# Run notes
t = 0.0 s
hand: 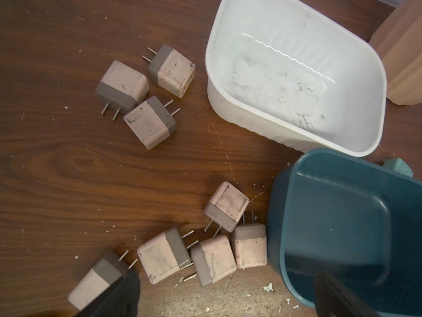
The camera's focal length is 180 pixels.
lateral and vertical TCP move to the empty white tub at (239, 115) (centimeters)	right by 1.9, up by 4.4
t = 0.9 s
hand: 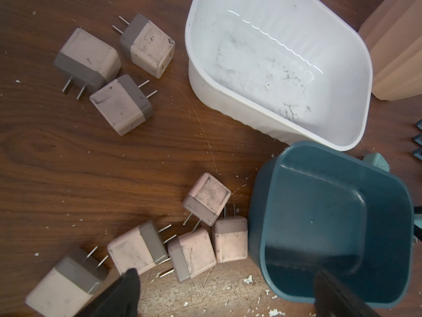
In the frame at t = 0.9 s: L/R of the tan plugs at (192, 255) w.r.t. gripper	left
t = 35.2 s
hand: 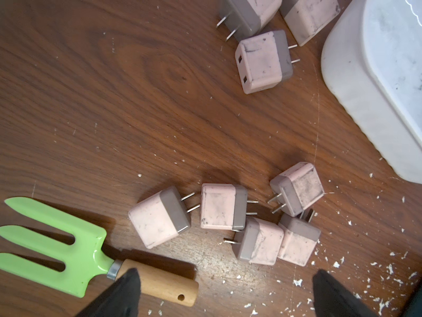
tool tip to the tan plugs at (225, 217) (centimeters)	8.1
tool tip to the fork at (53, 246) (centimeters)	17.2
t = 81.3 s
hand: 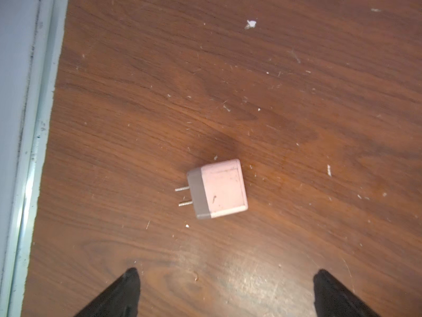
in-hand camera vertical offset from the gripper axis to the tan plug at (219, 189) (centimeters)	up by 0.6
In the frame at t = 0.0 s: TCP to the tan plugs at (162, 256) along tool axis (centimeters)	6.6
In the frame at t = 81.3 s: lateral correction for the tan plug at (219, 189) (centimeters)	left by 0.4
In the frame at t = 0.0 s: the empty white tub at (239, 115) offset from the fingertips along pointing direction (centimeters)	15.6
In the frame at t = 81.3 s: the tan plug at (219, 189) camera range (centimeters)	14.7
